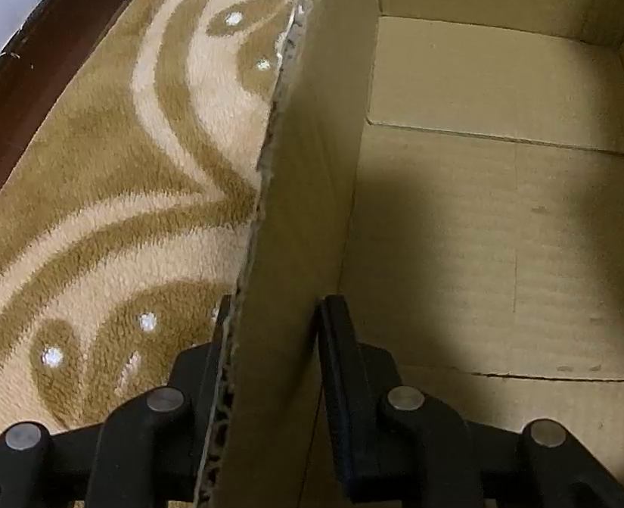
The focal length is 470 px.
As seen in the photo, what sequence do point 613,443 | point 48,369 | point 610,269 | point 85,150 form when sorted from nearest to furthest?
point 613,443, point 610,269, point 48,369, point 85,150

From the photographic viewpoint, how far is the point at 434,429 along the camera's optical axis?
0.073 metres

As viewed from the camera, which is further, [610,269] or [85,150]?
[85,150]

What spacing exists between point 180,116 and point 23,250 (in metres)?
0.112

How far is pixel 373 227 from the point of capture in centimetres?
17.9

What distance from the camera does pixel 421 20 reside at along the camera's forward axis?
0.686 ft

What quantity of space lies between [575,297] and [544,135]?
0.072 m

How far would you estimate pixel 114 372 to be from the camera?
0.188 m

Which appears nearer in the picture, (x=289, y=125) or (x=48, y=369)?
(x=289, y=125)

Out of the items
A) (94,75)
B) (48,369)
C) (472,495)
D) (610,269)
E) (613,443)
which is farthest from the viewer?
(94,75)

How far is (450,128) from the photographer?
0.618 ft

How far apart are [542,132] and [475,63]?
0.152 feet

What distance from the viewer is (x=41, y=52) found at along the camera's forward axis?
87.7cm

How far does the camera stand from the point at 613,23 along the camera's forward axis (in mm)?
178

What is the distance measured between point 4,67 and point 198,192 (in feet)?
3.051

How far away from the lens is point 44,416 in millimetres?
181

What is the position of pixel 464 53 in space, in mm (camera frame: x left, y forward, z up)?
(-74, 200, 93)

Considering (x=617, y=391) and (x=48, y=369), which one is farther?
(x=48, y=369)

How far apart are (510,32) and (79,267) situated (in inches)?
9.60

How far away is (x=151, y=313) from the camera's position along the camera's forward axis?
0.198 meters

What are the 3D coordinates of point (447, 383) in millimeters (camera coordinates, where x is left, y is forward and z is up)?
(-48, 157, -47)

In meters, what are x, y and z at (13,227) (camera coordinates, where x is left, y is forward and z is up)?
(0.165, 0.221, 0.010)

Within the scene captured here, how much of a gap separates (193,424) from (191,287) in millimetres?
128
